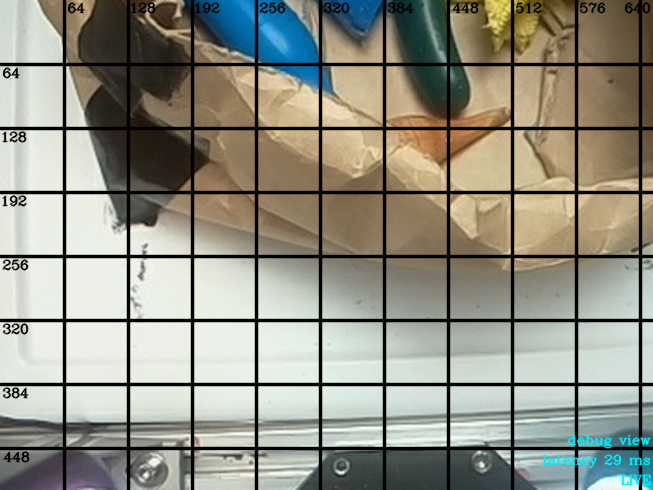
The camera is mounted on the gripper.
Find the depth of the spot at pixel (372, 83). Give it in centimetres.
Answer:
28.7 centimetres.
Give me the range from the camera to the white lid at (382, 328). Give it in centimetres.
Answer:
26.9 centimetres.
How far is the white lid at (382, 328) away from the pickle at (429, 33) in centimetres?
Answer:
13.0 centimetres.
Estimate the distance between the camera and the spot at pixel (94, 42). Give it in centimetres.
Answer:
19.1 centimetres.
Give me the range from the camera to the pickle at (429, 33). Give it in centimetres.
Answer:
26.9 centimetres.
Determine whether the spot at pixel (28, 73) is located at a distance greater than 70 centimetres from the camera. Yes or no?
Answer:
No.
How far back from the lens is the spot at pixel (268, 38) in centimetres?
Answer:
26.1 centimetres.
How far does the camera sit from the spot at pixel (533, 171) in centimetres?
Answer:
28.1 centimetres.
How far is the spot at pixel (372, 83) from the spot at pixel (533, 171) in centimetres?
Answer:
8.4 centimetres.
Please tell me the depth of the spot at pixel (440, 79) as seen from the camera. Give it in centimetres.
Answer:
26.9 centimetres.
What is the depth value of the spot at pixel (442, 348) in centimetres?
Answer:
26.8 centimetres.
